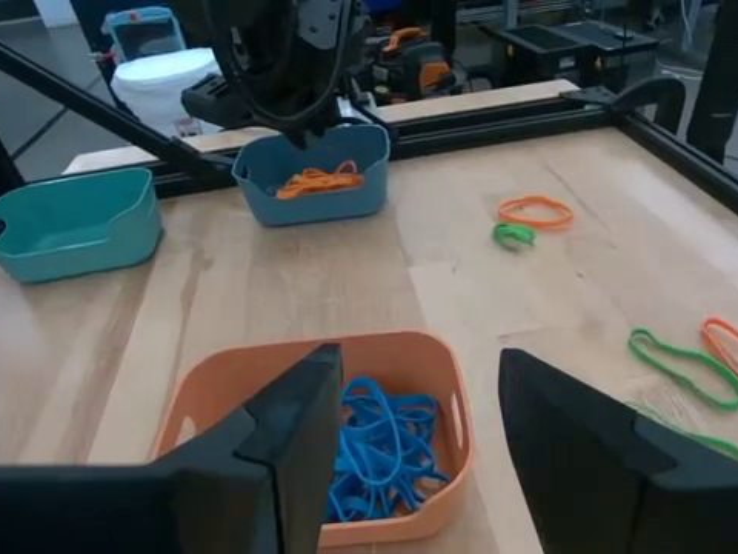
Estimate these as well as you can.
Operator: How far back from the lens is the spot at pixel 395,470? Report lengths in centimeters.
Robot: about 24.1 cm
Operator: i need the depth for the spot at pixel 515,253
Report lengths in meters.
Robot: about 0.433 m
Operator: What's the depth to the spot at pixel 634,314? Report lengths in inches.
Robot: about 14.1 in
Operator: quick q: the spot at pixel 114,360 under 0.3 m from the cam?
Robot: no
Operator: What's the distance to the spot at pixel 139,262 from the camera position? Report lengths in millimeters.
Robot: about 483 mm
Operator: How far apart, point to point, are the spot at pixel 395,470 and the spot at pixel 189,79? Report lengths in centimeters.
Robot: about 214.8 cm
